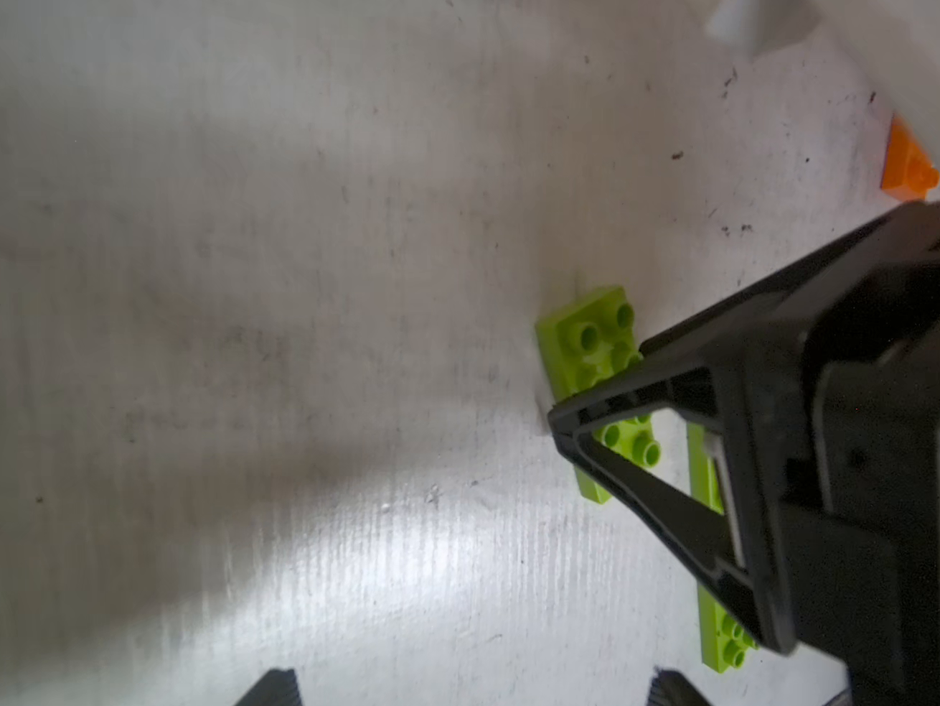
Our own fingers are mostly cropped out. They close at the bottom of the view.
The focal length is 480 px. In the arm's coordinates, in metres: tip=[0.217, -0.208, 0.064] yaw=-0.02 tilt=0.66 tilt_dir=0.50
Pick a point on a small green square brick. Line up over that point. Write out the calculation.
Small green square brick: at (589, 347)
Spot straight below the gripper: (375, 588)
Error right in the picture ~ 0.068 m
Error up in the picture ~ 0.062 m
Picture right, in the arm's axes = (cos(yaw), sin(yaw)) = (cos(-0.02), sin(-0.02)) = (1.000, -0.020)
Picture up, in the arm's axes = (-sin(yaw), cos(yaw)) = (0.020, 1.000)
Move = error right * picture right + error up * picture up = 0.068 * (1.000, -0.020) + 0.062 * (0.020, 1.000) = (0.069, 0.061) m
Target = tip + move = (0.217, -0.208) + (0.069, 0.061) = (0.286, -0.147) m
Length of the move = sqrt(0.069**2 + 0.061**2) = 0.092 m
Lined up already (within 0.02 m)? 0.092 >= 0.02, so no
